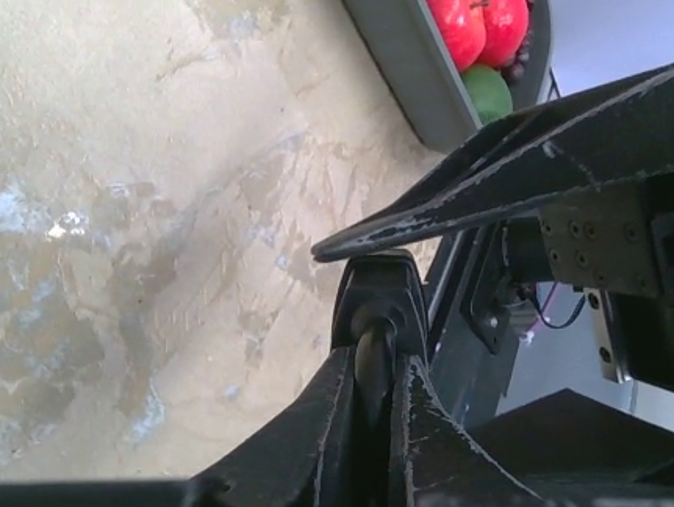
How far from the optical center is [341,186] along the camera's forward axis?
1.285 ft

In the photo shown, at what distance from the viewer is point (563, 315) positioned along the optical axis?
69.3cm

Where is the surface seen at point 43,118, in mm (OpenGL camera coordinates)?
(-112, 52, -247)

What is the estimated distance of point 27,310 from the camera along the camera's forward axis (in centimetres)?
23.7

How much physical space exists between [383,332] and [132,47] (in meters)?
0.20

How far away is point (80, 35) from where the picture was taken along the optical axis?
26.2 cm

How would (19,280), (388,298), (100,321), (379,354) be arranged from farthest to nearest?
(100,321)
(19,280)
(388,298)
(379,354)

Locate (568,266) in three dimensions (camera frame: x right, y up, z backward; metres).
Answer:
(0.078, -0.004, -0.197)

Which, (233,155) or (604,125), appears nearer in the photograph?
(604,125)

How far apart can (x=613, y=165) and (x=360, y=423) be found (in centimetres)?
8.3

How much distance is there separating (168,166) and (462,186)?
0.18m

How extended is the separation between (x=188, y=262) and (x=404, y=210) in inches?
6.20

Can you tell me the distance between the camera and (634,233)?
0.535ft

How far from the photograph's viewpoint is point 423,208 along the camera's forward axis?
0.519 feet

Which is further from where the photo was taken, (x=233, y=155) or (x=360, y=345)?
(x=233, y=155)

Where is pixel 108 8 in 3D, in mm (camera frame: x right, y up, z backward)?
(-97, 104, -273)

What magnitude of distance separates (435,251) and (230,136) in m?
0.22

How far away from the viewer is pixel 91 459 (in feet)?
0.82

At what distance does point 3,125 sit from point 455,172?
6.54 inches

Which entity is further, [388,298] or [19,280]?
[19,280]

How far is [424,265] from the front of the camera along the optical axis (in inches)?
18.37

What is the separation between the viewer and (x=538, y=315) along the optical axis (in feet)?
2.00

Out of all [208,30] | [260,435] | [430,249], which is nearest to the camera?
[260,435]
